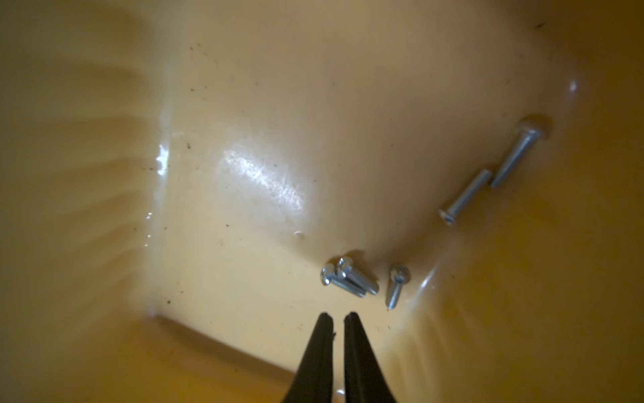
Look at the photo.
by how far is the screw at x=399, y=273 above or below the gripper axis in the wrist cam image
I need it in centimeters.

up 1.0

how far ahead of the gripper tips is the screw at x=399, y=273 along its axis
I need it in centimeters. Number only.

2.0

